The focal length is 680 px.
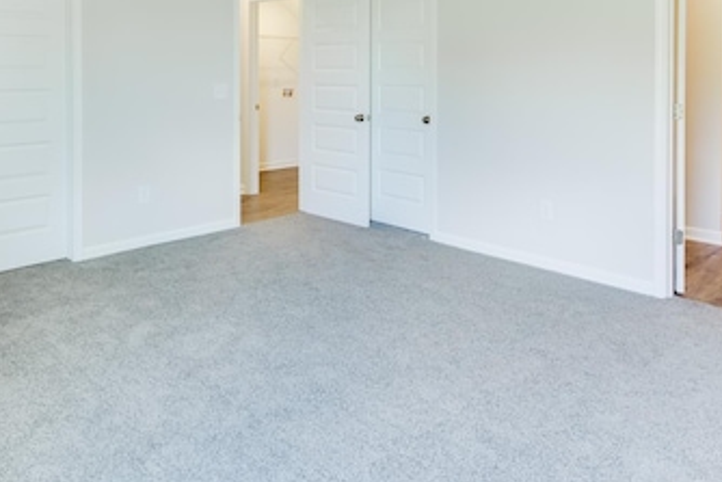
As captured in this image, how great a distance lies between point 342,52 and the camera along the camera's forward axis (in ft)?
18.5

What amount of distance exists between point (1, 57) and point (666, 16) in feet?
13.3

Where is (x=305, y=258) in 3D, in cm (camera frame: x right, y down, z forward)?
(-40, 11, 484)

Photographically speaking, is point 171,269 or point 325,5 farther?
point 325,5

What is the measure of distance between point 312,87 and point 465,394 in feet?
12.5

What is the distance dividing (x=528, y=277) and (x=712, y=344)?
1.21 meters

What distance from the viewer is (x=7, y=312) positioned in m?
3.67

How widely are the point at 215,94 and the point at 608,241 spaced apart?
310 centimetres

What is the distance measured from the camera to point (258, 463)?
2.35 m

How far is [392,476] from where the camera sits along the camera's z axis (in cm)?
231

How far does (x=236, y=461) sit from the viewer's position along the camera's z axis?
2.36 m

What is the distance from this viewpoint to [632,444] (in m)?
2.55

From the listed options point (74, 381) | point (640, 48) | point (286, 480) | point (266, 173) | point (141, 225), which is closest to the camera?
point (286, 480)

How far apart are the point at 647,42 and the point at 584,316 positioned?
5.36ft

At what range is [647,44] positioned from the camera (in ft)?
12.9

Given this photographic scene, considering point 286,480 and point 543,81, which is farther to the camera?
point 543,81

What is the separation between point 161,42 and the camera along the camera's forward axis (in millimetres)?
4832

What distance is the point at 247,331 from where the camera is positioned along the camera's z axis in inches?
137

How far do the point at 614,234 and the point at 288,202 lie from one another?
3.41 metres

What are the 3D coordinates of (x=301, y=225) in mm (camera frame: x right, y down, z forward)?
(-520, -144, 5796)

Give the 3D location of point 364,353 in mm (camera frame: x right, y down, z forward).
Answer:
(7, 516, 3260)

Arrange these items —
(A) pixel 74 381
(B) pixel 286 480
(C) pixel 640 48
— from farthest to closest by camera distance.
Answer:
(C) pixel 640 48 > (A) pixel 74 381 > (B) pixel 286 480

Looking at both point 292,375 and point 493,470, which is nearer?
point 493,470
